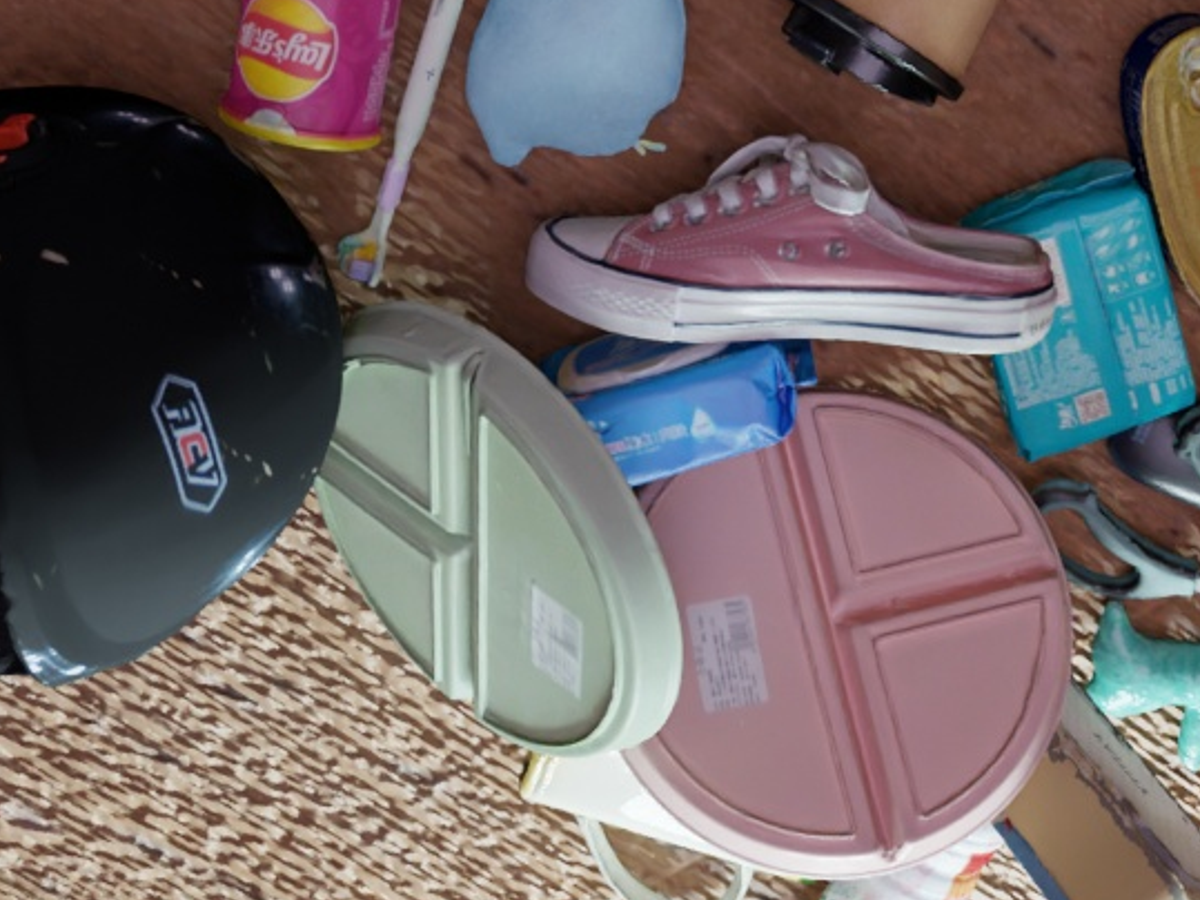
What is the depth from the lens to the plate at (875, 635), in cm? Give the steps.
Edges: (835, 390), (835, 880)
Physical span across the view ≈ 22.6 cm
Apparent span = 880 - 390 = 490 px
Focal length ≈ 2040 px
Distance from the camera = focal length × physical span / apparent span = 2040 × 22.6 / 490 = 94.1 cm
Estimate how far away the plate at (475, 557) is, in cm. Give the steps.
Edges: (357, 312), (634, 745)
Physical span across the view ≈ 22.7 cm
Apparent span = √((634 - 357)² + (745 - 312)²) = 514 px
Distance from the camera = focal length × physical span / apparent span = 2040 × 22.7 / 514 = 90.1 cm
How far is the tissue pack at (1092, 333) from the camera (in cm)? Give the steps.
Edges: (1043, 180), (1112, 435)
Physical span across the view ≈ 12.6 cm
Apparent span = √((1112 - 1043)² + (435 - 180)²) = 264 px
Distance from the camera = focal length × physical span / apparent span = 2040 × 12.6 / 264 = 97.4 cm
